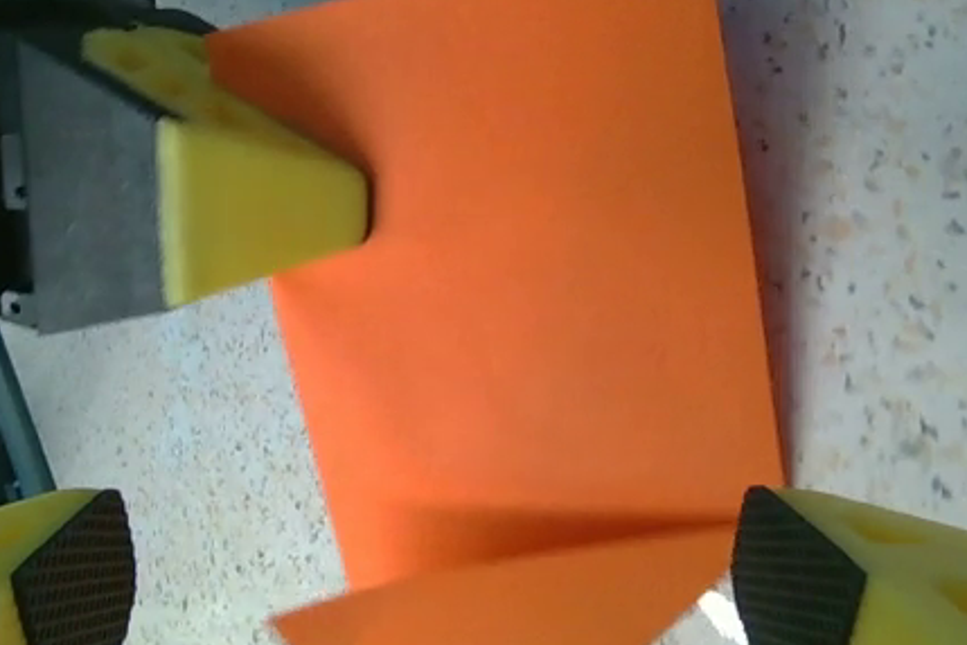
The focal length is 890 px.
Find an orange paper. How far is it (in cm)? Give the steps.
Location: (535, 386)
Opposite edges: (291, 360), (758, 302)
Apparent span = sqrt((758 - 291)^2 + (360 - 302)^2) = 471 px
True span: about 9.0 cm
Depth = focal length * true span / apparent span = 890 * 9.0 / 471 = 17.0 cm
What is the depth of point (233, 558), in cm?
29.9
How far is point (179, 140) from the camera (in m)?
0.15
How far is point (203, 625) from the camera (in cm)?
31.3
